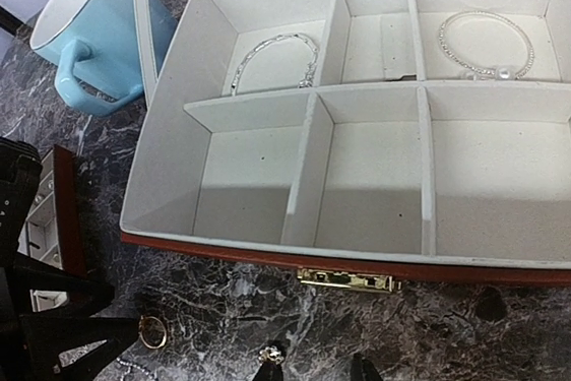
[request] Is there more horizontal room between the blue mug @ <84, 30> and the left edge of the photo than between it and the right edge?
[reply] No
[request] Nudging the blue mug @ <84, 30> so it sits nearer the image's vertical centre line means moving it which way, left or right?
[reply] Right
